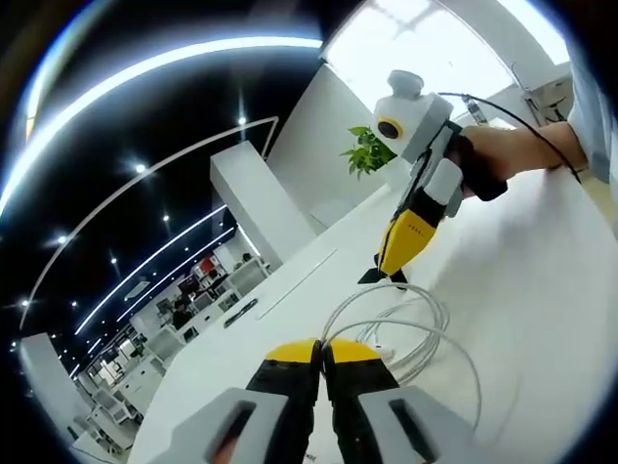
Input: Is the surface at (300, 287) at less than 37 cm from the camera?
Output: no
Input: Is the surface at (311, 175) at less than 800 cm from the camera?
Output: yes
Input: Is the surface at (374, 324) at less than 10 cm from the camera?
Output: no
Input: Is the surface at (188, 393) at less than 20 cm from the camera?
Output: no
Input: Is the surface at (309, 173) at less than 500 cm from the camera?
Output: yes
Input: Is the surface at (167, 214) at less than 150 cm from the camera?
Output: no
